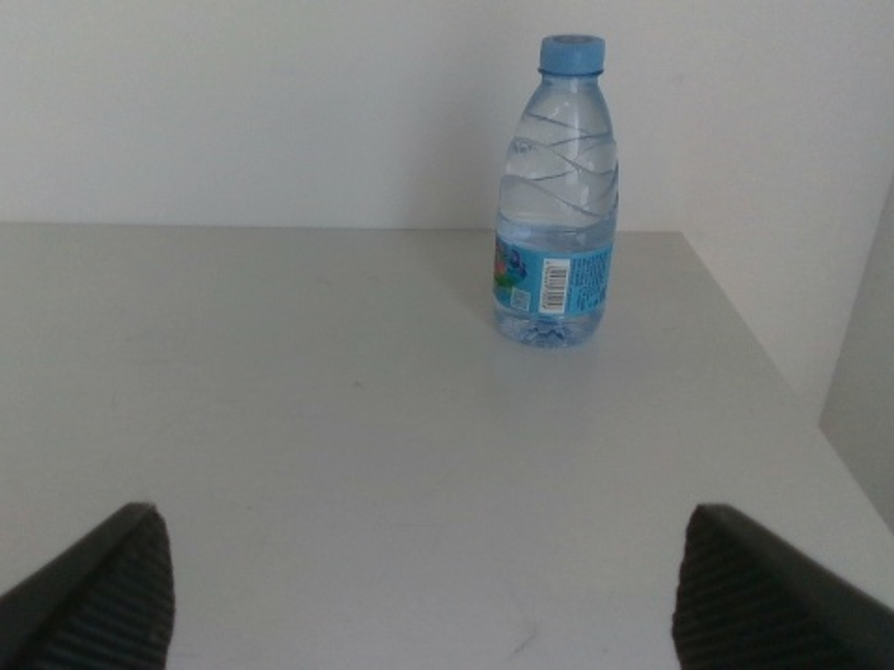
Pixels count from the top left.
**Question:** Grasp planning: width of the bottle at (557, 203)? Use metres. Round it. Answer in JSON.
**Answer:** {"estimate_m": 0.06}

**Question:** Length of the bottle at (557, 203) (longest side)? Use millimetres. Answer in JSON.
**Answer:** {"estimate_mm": 167}

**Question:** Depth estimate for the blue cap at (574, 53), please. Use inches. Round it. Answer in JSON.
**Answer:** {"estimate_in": 16}

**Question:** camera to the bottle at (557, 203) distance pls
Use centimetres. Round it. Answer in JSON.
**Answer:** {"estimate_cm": 44}

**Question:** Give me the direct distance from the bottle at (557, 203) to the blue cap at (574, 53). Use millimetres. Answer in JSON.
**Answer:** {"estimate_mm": 75}

